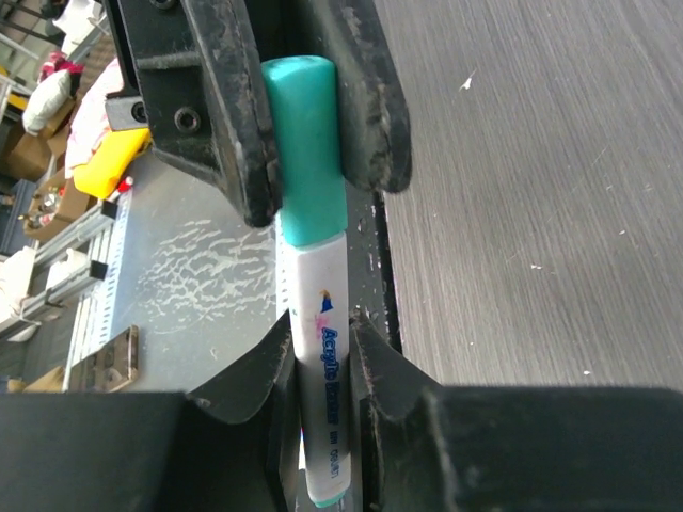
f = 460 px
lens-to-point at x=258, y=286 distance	49.7 cm
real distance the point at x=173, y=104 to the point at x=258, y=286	38.8 cm
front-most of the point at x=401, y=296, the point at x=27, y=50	the point at x=401, y=296
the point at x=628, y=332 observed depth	28.3 cm
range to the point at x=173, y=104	11.9 cm
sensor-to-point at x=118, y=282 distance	70.1 cm
